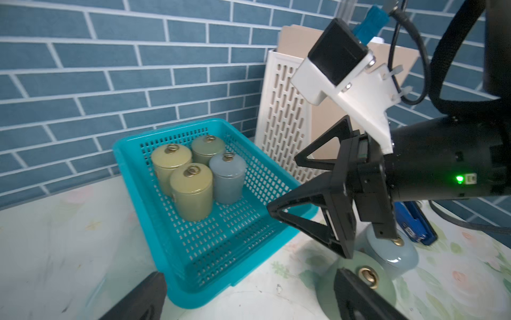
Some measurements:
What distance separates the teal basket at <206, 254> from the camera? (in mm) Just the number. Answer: 334
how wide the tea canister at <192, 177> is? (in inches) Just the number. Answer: 2.8
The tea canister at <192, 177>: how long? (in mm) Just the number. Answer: 111
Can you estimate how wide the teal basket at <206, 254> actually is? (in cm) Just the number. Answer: 25.6
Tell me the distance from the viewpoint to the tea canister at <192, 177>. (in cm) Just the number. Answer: 33.2
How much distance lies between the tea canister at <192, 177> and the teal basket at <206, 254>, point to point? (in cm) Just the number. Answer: 13.6
